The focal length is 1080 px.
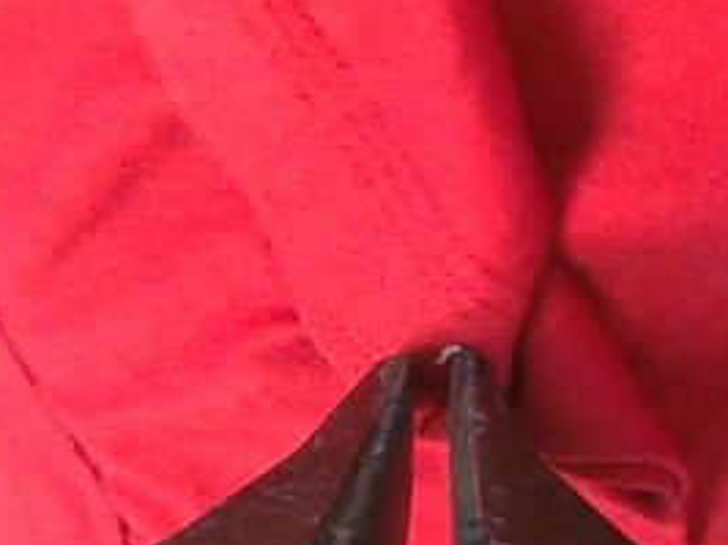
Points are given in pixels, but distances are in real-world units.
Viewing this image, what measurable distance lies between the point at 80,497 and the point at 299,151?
103 millimetres

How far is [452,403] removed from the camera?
0.134 metres

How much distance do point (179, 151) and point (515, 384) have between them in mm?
66

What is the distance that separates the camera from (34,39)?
179 millimetres

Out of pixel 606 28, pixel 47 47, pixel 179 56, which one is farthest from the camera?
pixel 47 47

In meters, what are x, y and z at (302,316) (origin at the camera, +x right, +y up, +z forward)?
(-0.009, -0.006, 0.159)

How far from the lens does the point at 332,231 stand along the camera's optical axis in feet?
0.490

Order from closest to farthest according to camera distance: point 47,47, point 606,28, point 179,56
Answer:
point 606,28 < point 179,56 < point 47,47

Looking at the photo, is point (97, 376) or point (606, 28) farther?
point (97, 376)

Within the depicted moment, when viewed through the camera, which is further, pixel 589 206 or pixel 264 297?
pixel 264 297

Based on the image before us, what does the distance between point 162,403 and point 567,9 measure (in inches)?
3.99

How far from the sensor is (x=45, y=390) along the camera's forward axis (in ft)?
0.673

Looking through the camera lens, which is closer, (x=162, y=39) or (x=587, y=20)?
(x=587, y=20)

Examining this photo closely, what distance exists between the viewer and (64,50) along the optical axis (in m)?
0.176

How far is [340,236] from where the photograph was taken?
0.149 m

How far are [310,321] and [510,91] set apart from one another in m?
0.046

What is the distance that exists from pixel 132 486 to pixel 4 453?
36 mm

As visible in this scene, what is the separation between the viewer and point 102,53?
0.173 meters

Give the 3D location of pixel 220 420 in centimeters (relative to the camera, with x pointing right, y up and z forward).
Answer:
(-2.4, -2.5, 18.7)

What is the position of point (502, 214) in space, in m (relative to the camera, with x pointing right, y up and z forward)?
(0.018, 0.007, 0.136)

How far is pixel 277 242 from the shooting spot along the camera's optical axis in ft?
0.513

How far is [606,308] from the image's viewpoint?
143 millimetres

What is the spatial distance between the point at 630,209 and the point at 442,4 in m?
0.035
